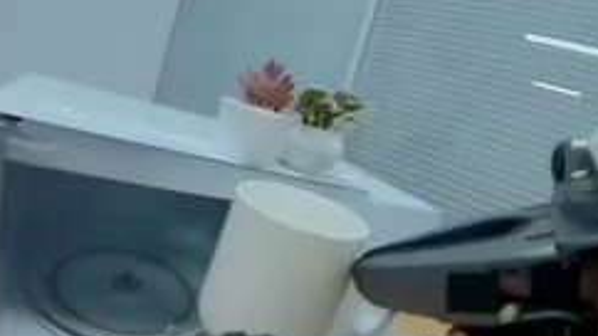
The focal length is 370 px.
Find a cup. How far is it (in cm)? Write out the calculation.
Location: (280, 275)
Edges: (215, 245), (345, 293)
Apparent size = √((345 - 215)² + (293 - 245)²) = 139 px
Physical size ≈ 7.5 cm
Distance = focal length × physical size / apparent size = 370 × 7.5 / 139 = 20.0 cm
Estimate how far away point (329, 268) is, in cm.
18.4
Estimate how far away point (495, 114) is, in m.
0.849
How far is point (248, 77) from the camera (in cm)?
29.7
